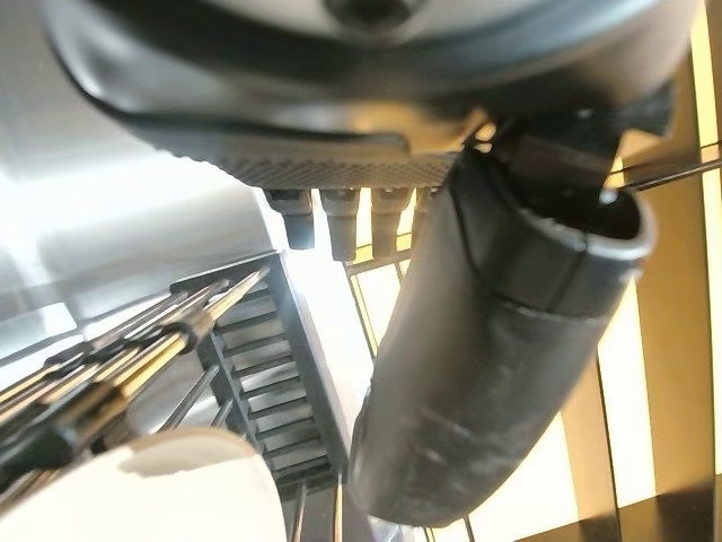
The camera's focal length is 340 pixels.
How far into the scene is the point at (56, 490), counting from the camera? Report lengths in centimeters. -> 7 centimeters
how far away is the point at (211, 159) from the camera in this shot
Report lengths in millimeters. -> 68 millimeters
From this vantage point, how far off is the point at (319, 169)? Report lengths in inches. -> 3 inches
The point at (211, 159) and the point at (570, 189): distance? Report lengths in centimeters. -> 7 centimeters
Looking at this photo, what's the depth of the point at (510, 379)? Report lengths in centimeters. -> 6 centimeters
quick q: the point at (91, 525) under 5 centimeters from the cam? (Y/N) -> N
